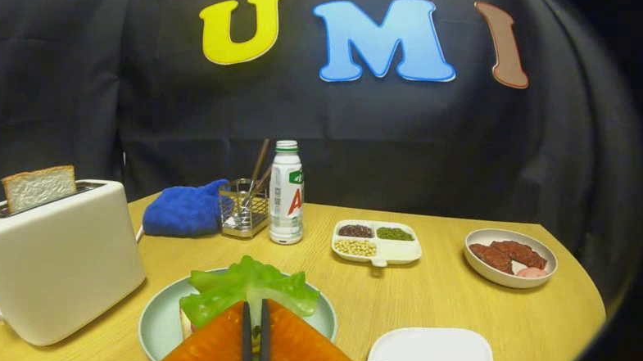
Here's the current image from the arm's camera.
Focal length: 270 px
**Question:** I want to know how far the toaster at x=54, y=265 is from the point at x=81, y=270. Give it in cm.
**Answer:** 4 cm.

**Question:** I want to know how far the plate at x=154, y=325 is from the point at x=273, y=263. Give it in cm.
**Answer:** 22 cm.

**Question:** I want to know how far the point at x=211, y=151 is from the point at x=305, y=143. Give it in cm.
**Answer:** 30 cm.

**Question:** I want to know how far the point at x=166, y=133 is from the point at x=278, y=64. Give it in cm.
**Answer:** 47 cm.

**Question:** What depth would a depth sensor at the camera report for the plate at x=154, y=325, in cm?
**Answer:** 20 cm.

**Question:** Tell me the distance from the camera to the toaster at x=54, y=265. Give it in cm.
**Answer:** 15 cm.

